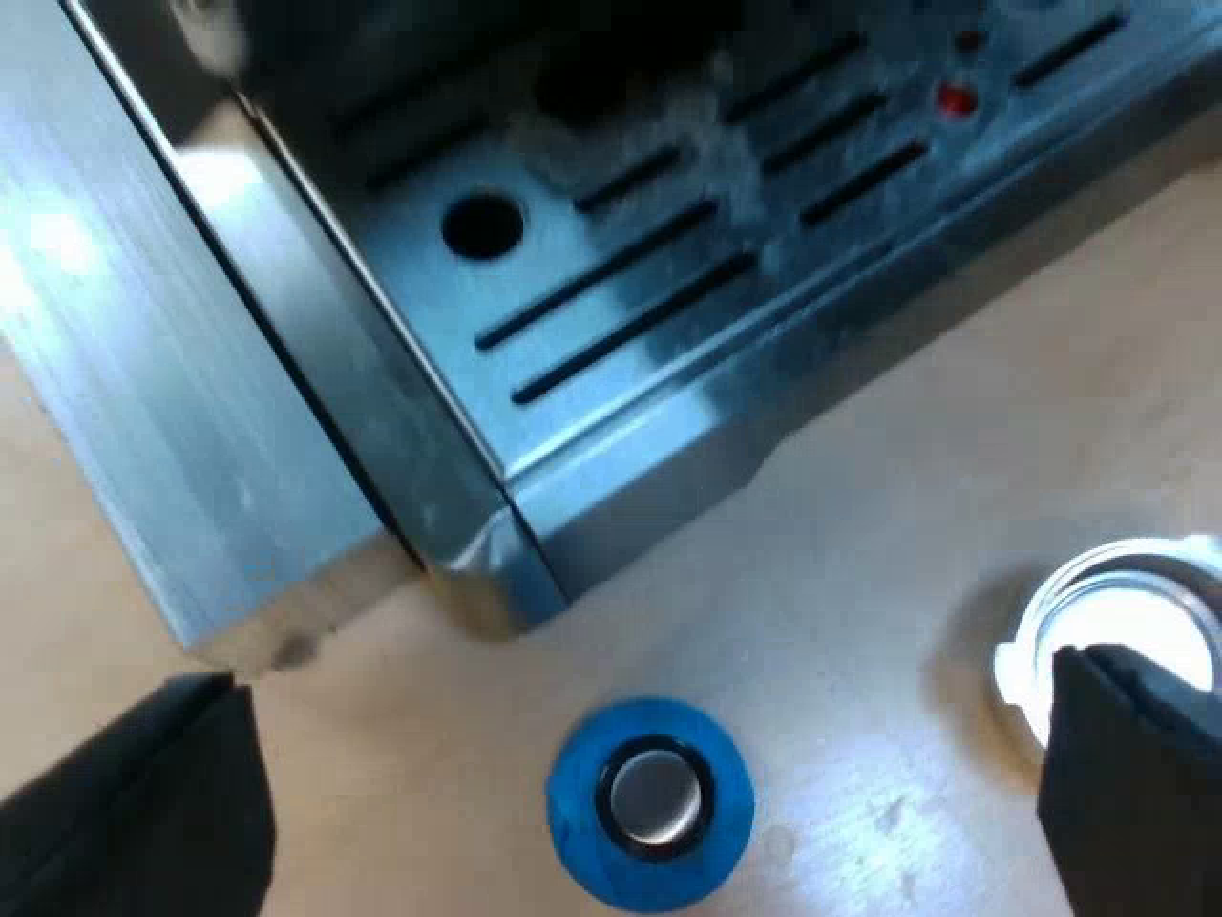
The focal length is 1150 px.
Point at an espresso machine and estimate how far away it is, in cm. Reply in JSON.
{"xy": [632, 287], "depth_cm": 26.5}
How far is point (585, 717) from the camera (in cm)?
29.9
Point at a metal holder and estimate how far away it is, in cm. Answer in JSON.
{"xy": [1117, 612], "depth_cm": 28.4}
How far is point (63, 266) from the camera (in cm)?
27.1
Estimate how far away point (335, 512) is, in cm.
25.8
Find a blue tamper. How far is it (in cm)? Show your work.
Pixel: (650, 799)
Endpoints: (548, 806), (753, 806)
Size in the image = 753 - 548 = 205 px
Physical size ≈ 4.9 cm
Distance from the camera = focal length × physical size / size in the image = 1150 × 4.9 / 205 = 27.5 cm
